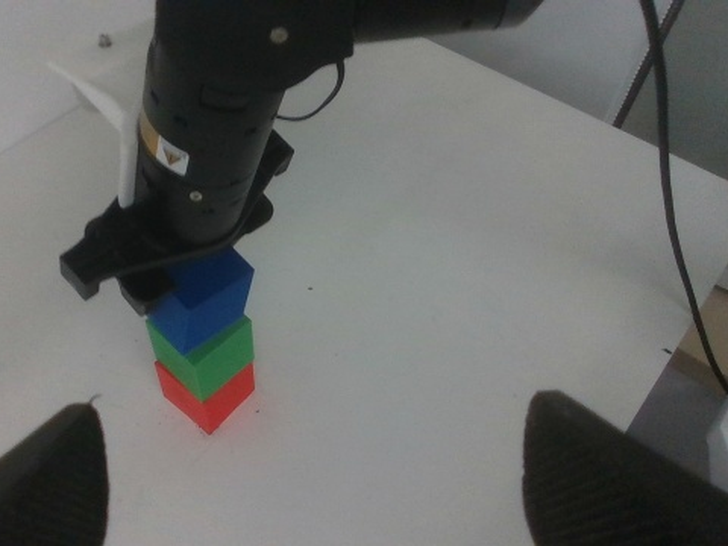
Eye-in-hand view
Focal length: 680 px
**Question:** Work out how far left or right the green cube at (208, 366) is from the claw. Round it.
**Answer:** Left: 6 cm.

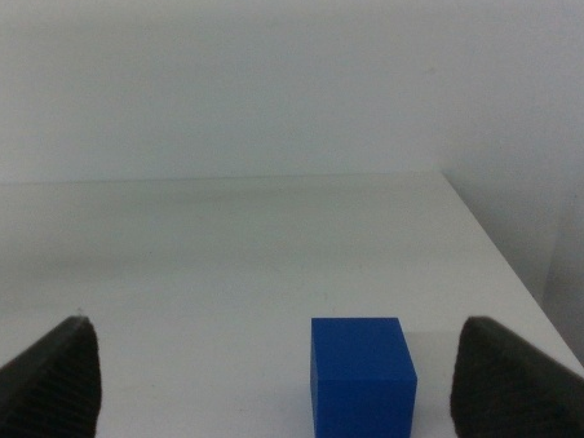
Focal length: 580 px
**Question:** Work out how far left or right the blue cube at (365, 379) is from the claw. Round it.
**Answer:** Right: 5 cm.

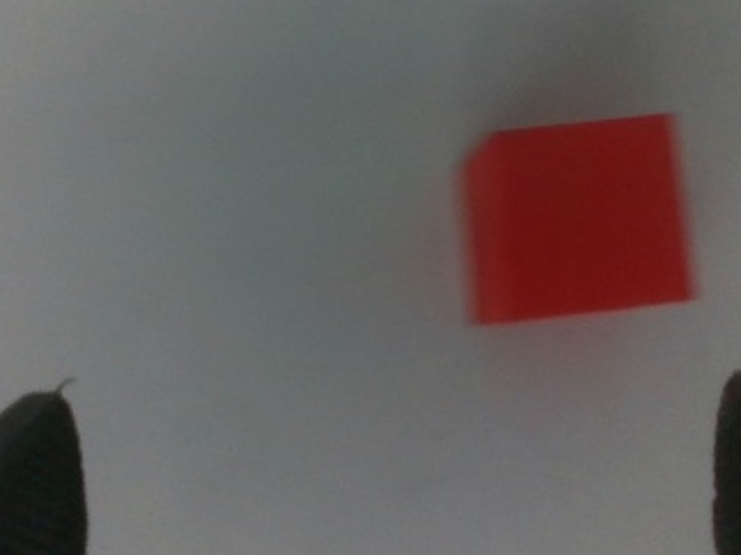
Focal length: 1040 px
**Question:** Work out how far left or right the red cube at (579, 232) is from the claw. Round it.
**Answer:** Right: 5 cm.

